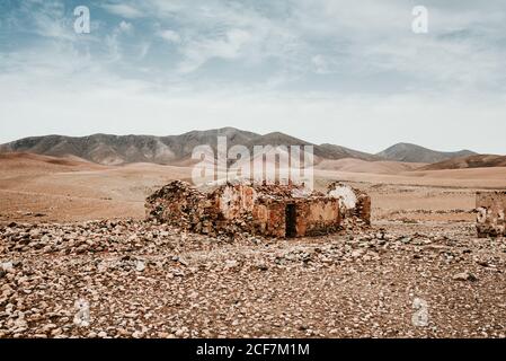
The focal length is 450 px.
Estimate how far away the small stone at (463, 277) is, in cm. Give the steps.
Endpoints: (453, 276), (477, 278)
Actual span ≈ 38.0 cm
Span in pixels = √((477 − 453)² + (278 − 276)²) = 24 px
Distance from the camera = focal length × actual span / span in pixels = 450 × 38.0 / 24 = 712.5 cm
